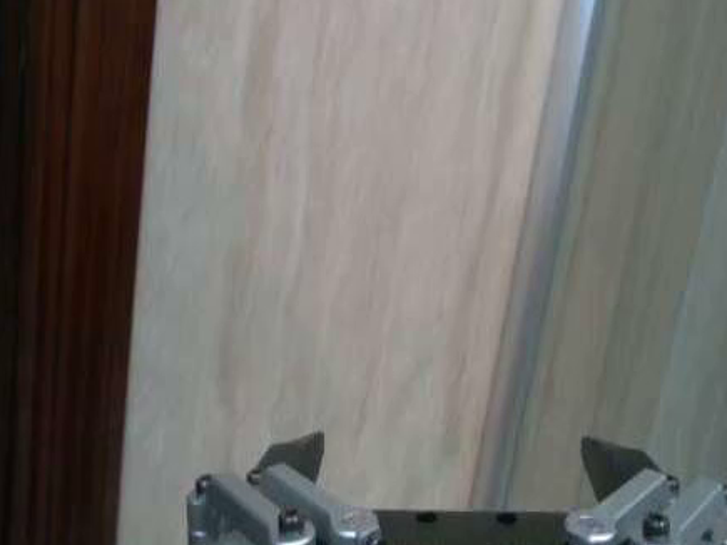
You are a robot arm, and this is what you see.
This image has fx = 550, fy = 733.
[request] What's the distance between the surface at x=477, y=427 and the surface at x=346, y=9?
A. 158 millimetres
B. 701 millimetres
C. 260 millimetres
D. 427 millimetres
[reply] D
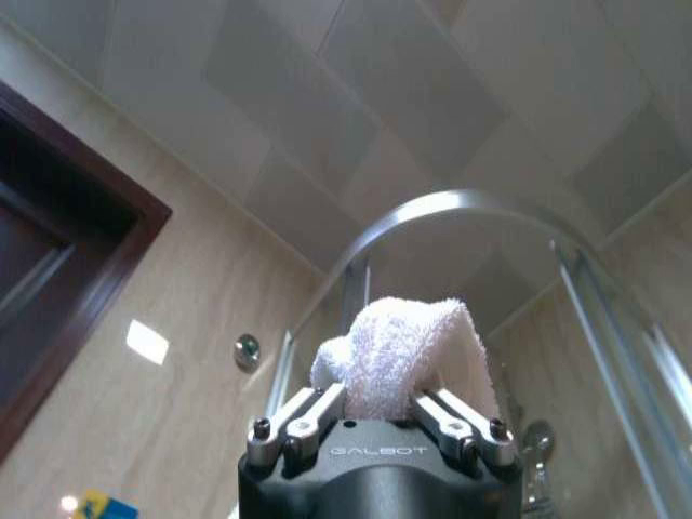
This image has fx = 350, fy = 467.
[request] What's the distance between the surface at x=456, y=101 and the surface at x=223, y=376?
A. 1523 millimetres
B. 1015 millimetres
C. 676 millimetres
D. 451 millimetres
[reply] B
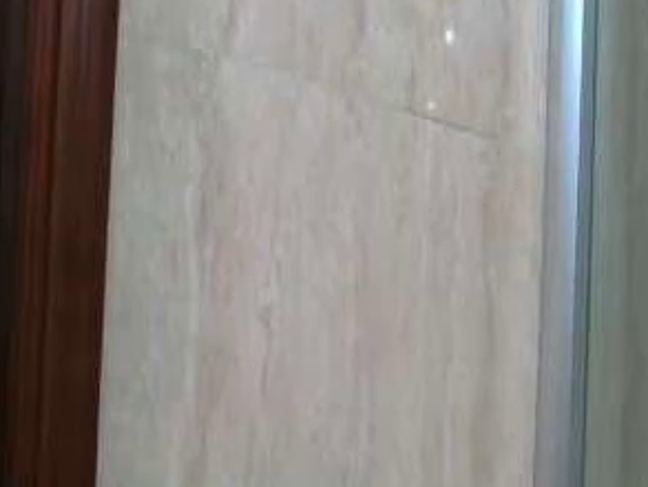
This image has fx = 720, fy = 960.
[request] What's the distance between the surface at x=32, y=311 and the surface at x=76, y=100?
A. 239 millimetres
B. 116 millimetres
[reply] B
